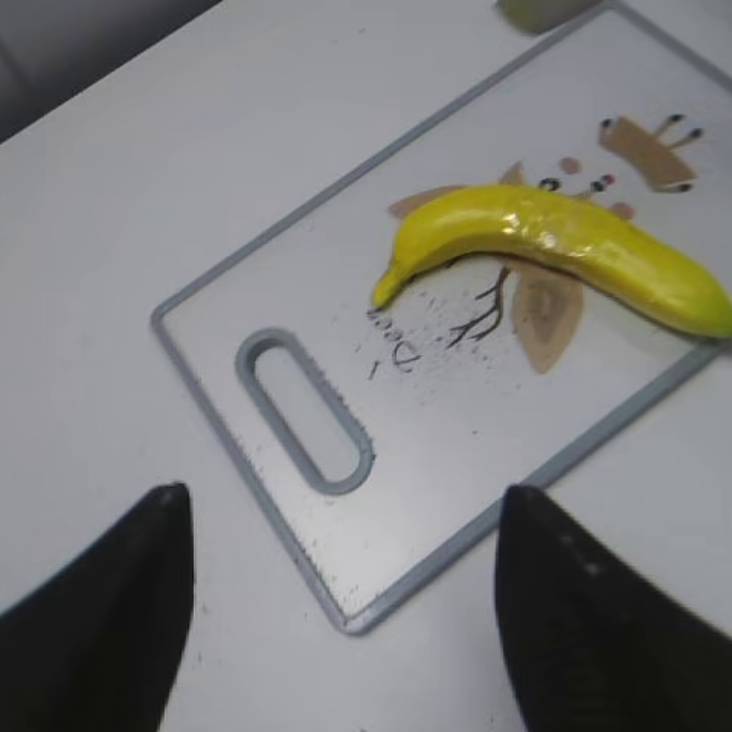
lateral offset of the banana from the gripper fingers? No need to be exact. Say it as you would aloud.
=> Right: twelve centimetres
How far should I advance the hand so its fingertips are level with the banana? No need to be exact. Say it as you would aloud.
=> Twenty-nine centimetres
